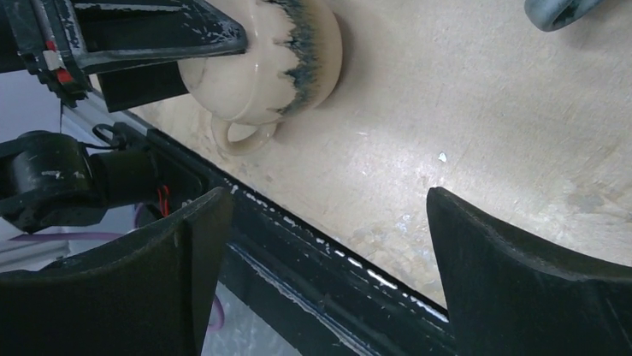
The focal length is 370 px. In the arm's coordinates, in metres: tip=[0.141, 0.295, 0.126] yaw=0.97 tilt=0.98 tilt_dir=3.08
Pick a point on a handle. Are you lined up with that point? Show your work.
Handle: at (246, 145)
Going straight down, the gripper lands at: (440, 165)
Error right in the image ≈ -0.171 m
Error up in the image ≈ 0.006 m
Image right, in the arm's axes = (cos(yaw), sin(yaw)) = (cos(0.97), sin(0.97)) = (0.565, 0.825)
Image up, in the arm's axes = (-sin(yaw), cos(yaw)) = (-0.825, 0.565)
Move = error right · image right + error up · image up = -0.171 · (0.565, 0.825) + 0.006 · (-0.825, 0.565) = (-0.102, -0.138) m
Goal = tip + move = (0.141, 0.295) + (-0.102, -0.138) = (0.039, 0.157) m
Distance to move = √((-0.102)² + (-0.138)²) = 0.172 m
Lined up (within 0.02 m)? 0.172 ≥ 0.02, so no
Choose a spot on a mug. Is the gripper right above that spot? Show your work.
Mug: at (256, 86)
Going straight down, the gripper lands at: (440, 165)
Error right in the image ≈ -0.072 m
Error up in the image ≈ 0.048 m
Image right, in the arm's axes = (cos(yaw), sin(yaw)) = (cos(0.97), sin(0.97)) = (0.565, 0.825)
Image up, in the arm's axes = (-sin(yaw), cos(yaw)) = (-0.825, 0.565)
Move = error right · image right + error up · image up = -0.072 · (0.565, 0.825) + 0.048 · (-0.825, 0.565) = (-0.080, -0.032) m
Goal = tip + move = (0.141, 0.295) + (-0.080, -0.032) = (0.061, 0.263) m
Distance to move = √((-0.080)² + (-0.032)²) = 0.086 m
Lined up (within 0.02 m)? 0.086 ≥ 0.02, so no
